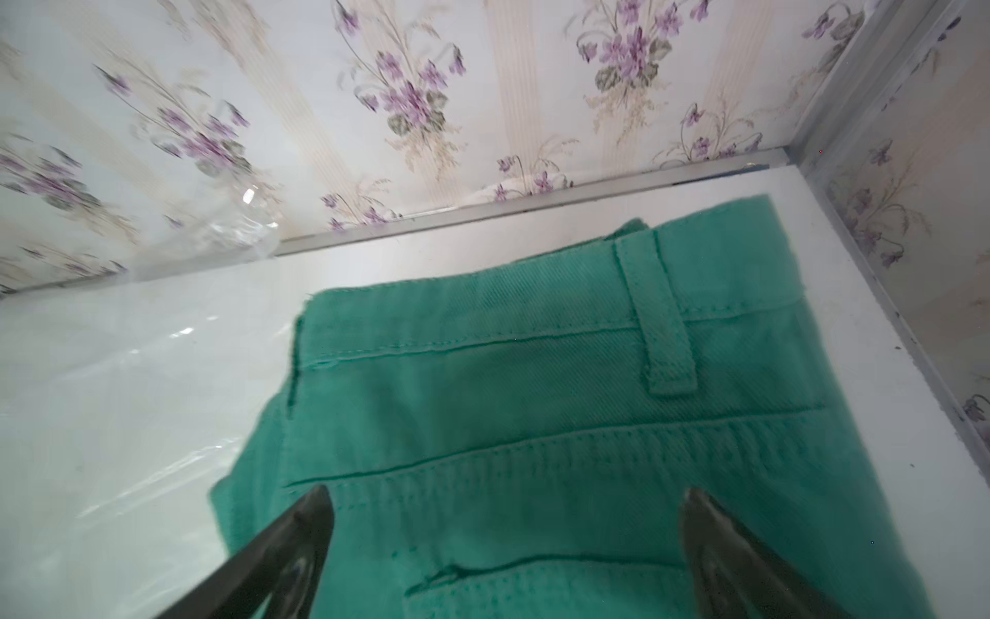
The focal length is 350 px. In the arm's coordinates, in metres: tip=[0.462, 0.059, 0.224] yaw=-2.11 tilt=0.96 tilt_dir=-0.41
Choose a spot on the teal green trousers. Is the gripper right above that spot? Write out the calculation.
Teal green trousers: at (462, 366)
Going straight down, the gripper lands at: (545, 506)
Gap right in the picture ≈ -0.024 m
Gap up in the picture ≈ 0.051 m
Picture right, in the arm's axes = (cos(yaw), sin(yaw)) = (cos(-2.11), sin(-2.11)) = (-0.513, -0.858)
Picture up, in the arm's axes = (-sin(yaw), cos(yaw)) = (0.858, -0.513)
Move = gap right · picture right + gap up · picture up = -0.024 · (-0.513, -0.858) + 0.051 · (0.858, -0.513) = (0.056, -0.006) m
New position = tip + move = (0.462, 0.059) + (0.056, -0.006) = (0.518, 0.053) m
Length of the move = √(0.056² + (-0.006)²) = 0.056 m
Lined up (within 0.02 m)? 0.056 ≥ 0.02, so no
